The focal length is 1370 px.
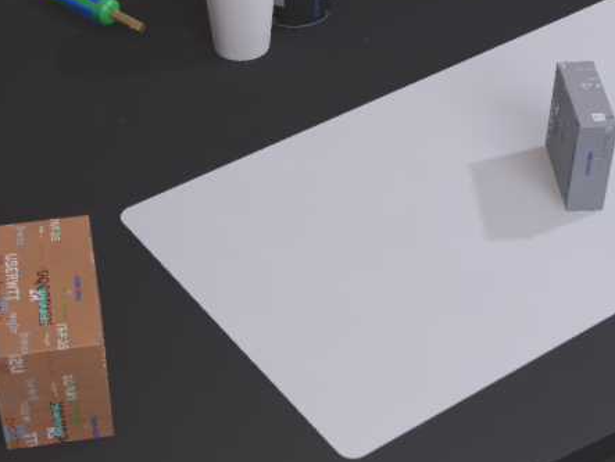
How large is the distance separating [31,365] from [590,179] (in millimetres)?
421

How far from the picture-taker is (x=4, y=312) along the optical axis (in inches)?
31.50

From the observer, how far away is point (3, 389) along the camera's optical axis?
792 mm

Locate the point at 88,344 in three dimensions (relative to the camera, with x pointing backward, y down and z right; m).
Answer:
(-0.781, 0.065, -0.126)

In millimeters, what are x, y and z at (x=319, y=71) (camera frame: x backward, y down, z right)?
(-1128, -131, 10)

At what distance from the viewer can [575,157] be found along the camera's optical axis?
3.150 ft

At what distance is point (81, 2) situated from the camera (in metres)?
1.175

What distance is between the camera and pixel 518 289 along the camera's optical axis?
93.3 centimetres

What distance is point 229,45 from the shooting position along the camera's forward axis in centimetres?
112.9

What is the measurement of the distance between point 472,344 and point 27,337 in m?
0.290

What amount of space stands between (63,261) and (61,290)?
1.02 inches

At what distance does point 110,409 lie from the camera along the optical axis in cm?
82.7

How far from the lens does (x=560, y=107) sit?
0.997m

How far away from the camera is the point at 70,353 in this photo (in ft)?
2.567

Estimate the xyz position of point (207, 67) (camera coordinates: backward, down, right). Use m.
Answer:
(-1.132, -0.136, -0.083)
